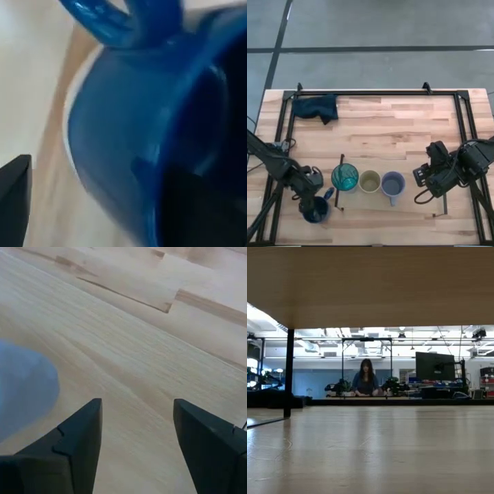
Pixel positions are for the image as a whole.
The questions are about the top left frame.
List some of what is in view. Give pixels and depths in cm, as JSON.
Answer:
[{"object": "dark blue mug", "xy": [213, 131], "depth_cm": 16.3}]

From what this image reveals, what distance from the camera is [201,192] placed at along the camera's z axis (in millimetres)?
82

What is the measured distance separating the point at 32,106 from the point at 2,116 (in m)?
0.016

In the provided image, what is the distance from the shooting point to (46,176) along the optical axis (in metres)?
0.169

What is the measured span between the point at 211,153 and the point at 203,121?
0.055 ft

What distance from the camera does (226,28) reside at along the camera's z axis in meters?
0.082

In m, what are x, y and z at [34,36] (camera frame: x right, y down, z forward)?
(-0.044, -0.043, 0.147)

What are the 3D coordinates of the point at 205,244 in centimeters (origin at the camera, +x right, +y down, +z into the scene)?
(1.8, 2.8, 7.6)

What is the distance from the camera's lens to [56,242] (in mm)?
182

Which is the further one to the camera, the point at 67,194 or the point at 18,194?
the point at 67,194

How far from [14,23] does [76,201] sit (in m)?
0.105

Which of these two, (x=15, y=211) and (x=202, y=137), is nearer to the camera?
(x=15, y=211)

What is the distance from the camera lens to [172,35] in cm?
9.1

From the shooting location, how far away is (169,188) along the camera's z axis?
91 millimetres

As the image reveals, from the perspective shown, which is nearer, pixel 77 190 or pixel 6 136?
pixel 6 136

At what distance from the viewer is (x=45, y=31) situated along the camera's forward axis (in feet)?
0.489

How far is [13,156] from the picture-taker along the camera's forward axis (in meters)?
0.157

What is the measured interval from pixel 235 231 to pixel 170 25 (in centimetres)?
5.3
